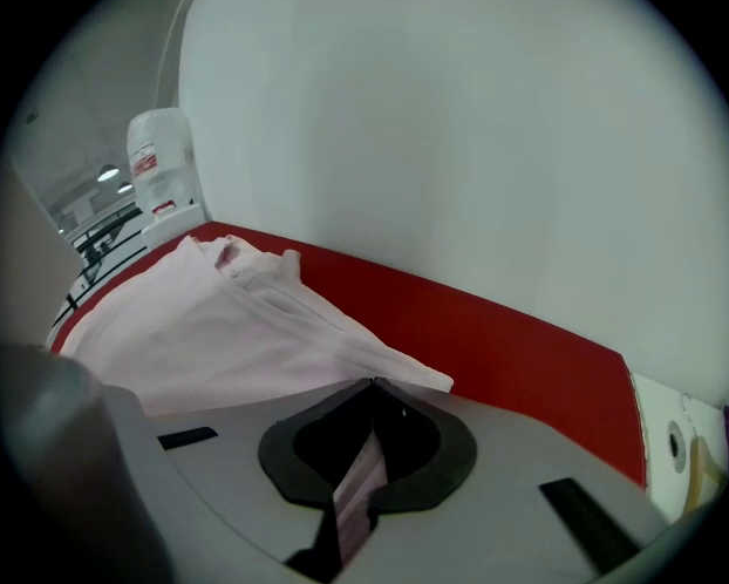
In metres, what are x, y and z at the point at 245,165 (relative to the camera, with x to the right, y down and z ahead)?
(-0.276, -0.289, 0.314)

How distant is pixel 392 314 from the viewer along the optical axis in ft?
0.58

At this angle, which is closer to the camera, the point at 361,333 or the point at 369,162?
the point at 361,333

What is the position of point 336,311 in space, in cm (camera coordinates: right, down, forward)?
(-2.5, 1.7, 15.7)

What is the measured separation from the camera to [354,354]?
0.13m

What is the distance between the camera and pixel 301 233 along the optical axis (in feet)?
1.05

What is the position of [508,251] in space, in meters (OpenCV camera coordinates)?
(0.147, -0.042, 0.149)

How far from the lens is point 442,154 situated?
0.14 metres

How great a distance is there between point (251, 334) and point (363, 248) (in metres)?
0.18

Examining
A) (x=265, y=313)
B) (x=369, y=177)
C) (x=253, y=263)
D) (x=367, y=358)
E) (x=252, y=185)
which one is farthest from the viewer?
(x=252, y=185)

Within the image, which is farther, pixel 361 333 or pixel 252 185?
pixel 252 185

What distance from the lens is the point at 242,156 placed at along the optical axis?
0.999ft

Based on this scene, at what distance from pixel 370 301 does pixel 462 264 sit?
114mm

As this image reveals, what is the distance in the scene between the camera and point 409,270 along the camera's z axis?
23.1 centimetres

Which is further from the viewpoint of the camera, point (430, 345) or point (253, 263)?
point (253, 263)

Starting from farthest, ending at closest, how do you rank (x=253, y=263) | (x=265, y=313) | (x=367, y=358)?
(x=253, y=263)
(x=265, y=313)
(x=367, y=358)

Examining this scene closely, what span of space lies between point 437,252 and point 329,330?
14.9cm

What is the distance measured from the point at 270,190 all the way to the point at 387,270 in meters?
0.29

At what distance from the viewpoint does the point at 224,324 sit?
155 mm

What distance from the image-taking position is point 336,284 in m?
0.22

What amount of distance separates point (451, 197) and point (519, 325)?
0.510 feet

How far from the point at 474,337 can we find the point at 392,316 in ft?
0.27

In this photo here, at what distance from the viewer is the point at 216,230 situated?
18.53 inches
